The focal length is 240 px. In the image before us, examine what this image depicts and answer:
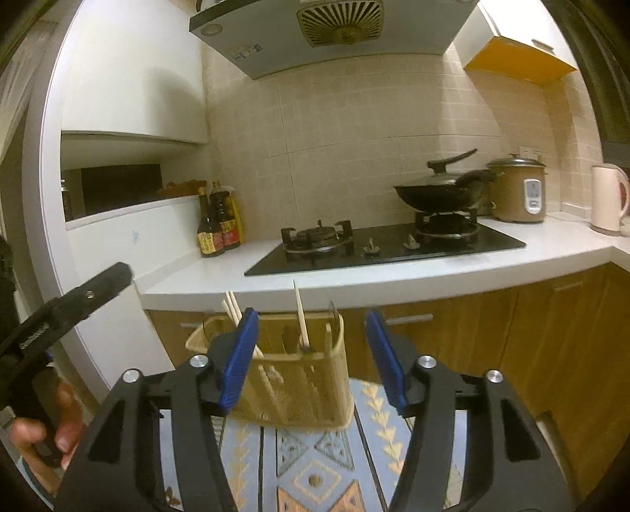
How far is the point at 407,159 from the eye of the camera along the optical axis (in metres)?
0.896

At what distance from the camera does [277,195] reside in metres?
1.040

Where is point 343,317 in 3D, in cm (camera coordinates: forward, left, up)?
(48.3, -6.0, -12.3)

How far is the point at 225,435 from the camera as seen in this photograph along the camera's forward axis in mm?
265

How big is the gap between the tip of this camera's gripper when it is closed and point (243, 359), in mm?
48

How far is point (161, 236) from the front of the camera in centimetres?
71.8

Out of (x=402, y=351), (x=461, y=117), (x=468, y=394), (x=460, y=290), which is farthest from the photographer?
(x=461, y=117)

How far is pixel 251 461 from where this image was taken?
22.2 cm

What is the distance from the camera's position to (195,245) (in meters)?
0.904

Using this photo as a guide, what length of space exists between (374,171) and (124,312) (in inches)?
40.49

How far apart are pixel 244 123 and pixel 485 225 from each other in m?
1.092

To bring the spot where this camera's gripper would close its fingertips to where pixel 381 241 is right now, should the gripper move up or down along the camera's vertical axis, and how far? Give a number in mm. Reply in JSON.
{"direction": "up", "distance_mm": 83}

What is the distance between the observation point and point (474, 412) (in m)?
0.062

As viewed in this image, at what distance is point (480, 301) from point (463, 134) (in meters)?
0.787

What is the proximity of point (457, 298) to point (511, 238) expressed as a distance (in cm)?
28.3

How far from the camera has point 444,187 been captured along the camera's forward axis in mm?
552

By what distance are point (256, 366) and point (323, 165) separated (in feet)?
2.935

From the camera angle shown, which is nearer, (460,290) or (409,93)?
(460,290)

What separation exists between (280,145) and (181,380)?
105.5 cm

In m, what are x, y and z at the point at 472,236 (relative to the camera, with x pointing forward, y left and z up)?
(0.587, -0.453, 0.060)

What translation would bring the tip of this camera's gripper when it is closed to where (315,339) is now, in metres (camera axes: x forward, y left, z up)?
(0.156, -0.001, -0.064)

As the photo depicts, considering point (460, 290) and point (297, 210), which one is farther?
point (297, 210)

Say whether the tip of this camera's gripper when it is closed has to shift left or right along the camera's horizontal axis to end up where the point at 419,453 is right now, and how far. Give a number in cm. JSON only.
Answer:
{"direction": "right", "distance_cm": 2.6}

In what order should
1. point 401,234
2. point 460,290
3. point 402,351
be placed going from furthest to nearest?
point 401,234, point 460,290, point 402,351

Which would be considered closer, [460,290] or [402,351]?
[402,351]

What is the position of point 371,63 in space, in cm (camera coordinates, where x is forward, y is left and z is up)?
(78.6, -24.9, 84.3)

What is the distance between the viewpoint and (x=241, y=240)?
1.060 metres
